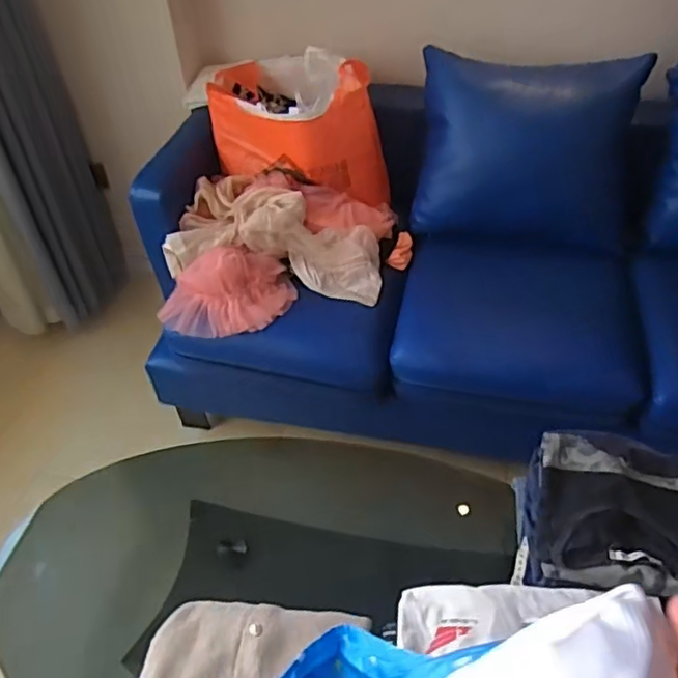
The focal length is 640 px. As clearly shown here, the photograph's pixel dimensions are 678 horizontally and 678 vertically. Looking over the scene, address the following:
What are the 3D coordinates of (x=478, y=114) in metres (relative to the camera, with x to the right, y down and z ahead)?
(0.320, -0.515, 1.464)

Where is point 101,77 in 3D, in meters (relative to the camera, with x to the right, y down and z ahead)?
(-0.705, -0.775, 1.889)

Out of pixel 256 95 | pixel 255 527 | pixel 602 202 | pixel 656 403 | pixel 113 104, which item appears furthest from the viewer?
pixel 113 104

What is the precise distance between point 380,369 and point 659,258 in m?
0.698

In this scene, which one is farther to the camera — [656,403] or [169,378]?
[169,378]

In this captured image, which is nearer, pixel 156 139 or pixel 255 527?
pixel 255 527

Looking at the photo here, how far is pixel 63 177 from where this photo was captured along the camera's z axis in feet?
5.924

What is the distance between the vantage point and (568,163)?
1.443 m

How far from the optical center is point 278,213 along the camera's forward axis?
4.833 feet

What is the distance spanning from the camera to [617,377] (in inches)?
50.35

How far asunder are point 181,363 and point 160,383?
0.424ft

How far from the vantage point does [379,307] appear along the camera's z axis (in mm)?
1410

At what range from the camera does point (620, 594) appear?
0.968 feet

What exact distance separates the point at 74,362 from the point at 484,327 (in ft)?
5.134

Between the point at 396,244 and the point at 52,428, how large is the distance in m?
1.388

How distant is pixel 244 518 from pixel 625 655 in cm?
86.9

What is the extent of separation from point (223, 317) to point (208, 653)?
2.497 ft

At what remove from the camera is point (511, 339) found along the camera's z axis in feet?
4.303

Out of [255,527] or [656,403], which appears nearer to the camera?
[255,527]

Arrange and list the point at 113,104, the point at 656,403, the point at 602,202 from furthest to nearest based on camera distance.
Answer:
the point at 113,104 > the point at 602,202 > the point at 656,403

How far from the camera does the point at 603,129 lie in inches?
55.26

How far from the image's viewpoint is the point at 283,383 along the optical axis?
1.487 m

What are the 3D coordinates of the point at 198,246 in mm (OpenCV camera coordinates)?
(-325, -214, 1473)
